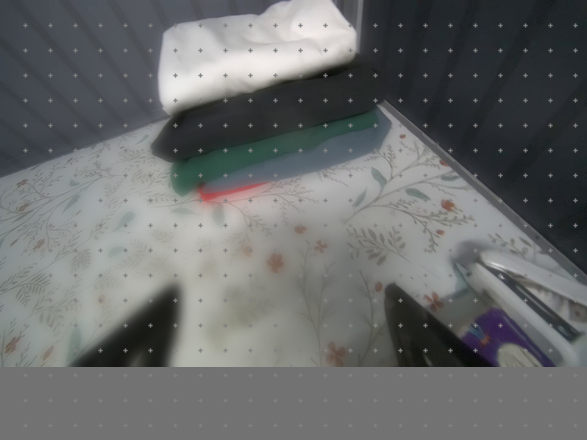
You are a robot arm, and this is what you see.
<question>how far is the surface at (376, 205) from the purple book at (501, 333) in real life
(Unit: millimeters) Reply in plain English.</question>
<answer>From the purple book at (501, 333) to the surface at (376, 205) it is 113 mm.</answer>
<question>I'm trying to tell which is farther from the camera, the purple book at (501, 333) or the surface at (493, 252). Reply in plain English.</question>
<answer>Given the purple book at (501, 333) and the surface at (493, 252), the farther one from the lens is the surface at (493, 252).</answer>
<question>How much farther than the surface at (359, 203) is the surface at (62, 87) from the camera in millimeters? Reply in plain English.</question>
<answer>Compared with the surface at (359, 203), the surface at (62, 87) is farther from the lens by 139 mm.</answer>
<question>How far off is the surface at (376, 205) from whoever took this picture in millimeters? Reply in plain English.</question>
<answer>The surface at (376, 205) appears at a camera distance of 212 mm.</answer>
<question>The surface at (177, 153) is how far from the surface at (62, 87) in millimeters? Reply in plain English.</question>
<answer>The surface at (62, 87) and the surface at (177, 153) are 341 mm apart.</answer>
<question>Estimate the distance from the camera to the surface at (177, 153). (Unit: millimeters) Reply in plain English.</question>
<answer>Relative to the camera, the surface at (177, 153) sits at a depth of 203 mm.</answer>
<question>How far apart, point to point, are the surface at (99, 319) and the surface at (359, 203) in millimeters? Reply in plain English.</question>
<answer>The distance of the surface at (99, 319) from the surface at (359, 203) is about 276 mm.</answer>
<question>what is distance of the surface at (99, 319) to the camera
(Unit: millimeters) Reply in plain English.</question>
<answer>The surface at (99, 319) has a depth from the camera of 196 mm.</answer>
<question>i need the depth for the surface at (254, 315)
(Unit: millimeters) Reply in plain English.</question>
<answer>The surface at (254, 315) appears at a camera distance of 174 mm.</answer>
